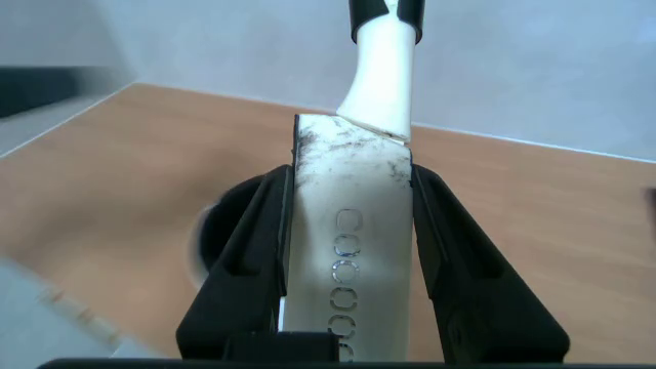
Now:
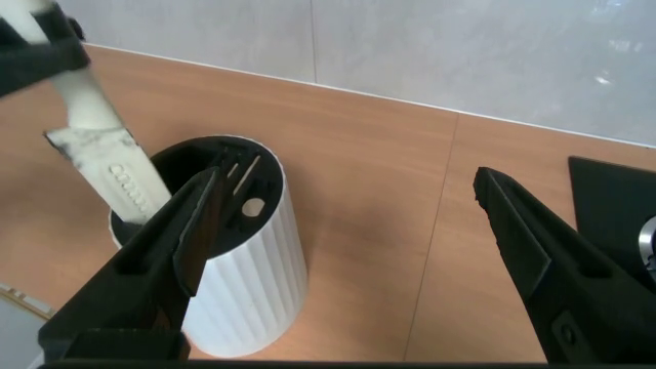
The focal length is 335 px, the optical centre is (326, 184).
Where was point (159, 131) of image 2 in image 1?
[218, 161]
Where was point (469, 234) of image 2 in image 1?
[541, 272]
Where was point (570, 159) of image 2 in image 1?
[653, 192]
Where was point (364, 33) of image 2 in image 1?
[419, 66]
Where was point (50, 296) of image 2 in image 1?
[121, 319]
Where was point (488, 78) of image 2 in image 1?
[551, 107]
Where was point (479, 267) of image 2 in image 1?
[555, 309]
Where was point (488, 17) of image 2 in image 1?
[551, 47]
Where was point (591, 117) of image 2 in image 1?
out of view
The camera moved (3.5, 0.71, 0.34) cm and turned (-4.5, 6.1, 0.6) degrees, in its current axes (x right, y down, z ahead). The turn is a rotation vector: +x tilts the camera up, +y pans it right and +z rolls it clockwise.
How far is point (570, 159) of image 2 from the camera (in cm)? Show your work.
Match in image 1: (653, 192)
Lens distortion: small
With the camera's turn undone = (653, 192) rotated by (4.5, -6.1, -0.6) degrees = (590, 163)
Shift in x = 590 - 570 = 20 px
Pixels from centre = 590 - 326 = 264 px
Depth = (focal length * move right - pixels from centre * move ahead) / shift = (335 * 3.5 - 264 * 0.34) / 20 = (1172.5 - 89.76) / 20 = 1082.74 / 20 = 54.1 cm
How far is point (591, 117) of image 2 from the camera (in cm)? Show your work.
Match in image 1: out of view, so can't triangulate
Depth ≈ 55.8 cm
